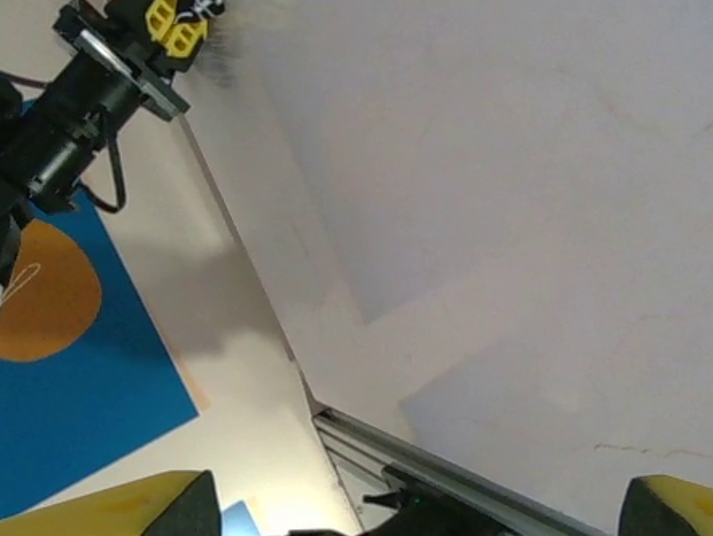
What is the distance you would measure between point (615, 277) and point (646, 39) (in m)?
0.101

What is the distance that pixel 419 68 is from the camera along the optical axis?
1.054 feet

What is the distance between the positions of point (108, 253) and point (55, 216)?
6.9 centimetres

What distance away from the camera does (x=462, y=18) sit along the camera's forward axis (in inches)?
10.91

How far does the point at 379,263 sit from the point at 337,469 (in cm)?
48.7

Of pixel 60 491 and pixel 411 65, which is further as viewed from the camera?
pixel 60 491

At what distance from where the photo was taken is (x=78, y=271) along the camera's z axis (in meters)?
0.753

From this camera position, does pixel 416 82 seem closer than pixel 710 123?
No

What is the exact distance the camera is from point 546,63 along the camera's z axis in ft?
0.808

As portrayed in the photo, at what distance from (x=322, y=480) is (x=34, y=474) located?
346 mm

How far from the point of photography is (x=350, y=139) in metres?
0.423

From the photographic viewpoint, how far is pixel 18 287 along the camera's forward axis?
729mm

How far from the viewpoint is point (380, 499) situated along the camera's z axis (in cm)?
66.1

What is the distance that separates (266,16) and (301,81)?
0.053 m

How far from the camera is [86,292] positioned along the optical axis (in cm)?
75.6

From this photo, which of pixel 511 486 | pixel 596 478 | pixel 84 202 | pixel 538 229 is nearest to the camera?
pixel 538 229

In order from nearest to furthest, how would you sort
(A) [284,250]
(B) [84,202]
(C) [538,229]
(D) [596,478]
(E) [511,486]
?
(C) [538,229] → (D) [596,478] → (E) [511,486] → (A) [284,250] → (B) [84,202]

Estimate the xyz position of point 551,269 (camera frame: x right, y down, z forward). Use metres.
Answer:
(0.094, 0.001, 0.297)

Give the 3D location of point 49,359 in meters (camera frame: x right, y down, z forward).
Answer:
(-0.344, 0.103, 0.737)

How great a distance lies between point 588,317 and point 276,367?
605 mm

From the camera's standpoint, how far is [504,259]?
0.327m

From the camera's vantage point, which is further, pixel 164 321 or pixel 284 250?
pixel 164 321

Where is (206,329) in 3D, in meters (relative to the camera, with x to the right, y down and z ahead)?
(-0.185, 0.077, 0.809)
